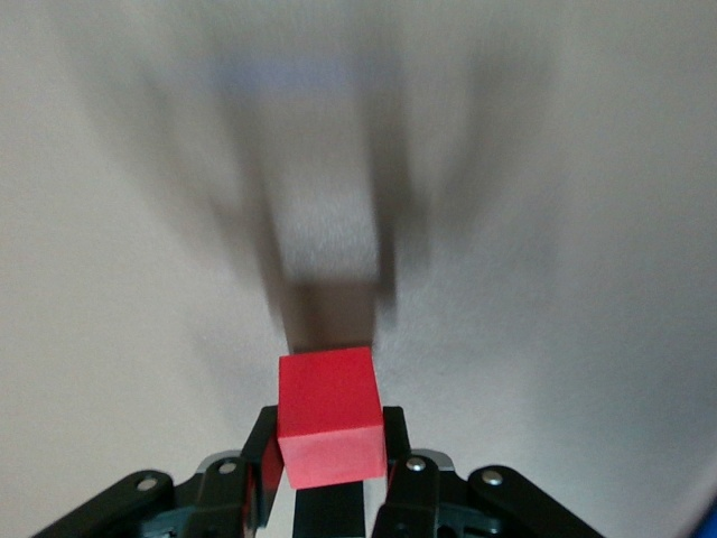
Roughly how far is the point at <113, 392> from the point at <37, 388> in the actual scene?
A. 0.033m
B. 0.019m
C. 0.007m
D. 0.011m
A
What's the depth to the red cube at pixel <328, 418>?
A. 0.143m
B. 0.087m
A
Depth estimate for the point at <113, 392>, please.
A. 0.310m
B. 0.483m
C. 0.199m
C
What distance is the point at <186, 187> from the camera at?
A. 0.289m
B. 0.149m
B
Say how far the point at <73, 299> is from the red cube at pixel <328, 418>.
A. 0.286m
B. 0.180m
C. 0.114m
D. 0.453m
C
